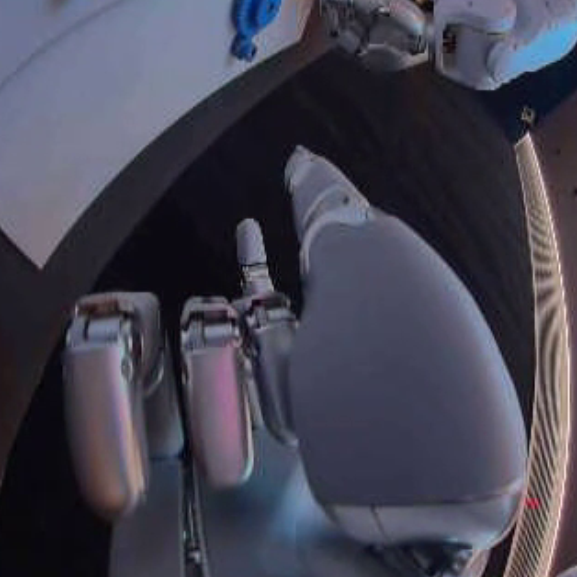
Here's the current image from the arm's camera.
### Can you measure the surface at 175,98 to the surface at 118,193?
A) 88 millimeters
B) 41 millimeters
A)

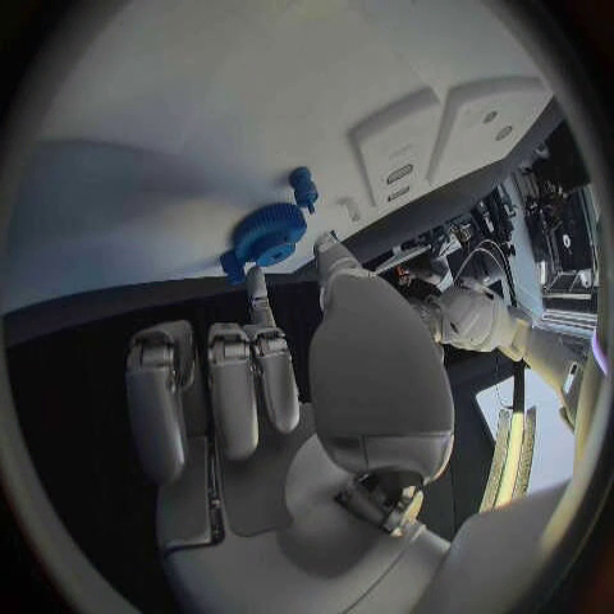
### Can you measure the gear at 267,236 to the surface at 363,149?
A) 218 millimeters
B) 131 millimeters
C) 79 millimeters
C)

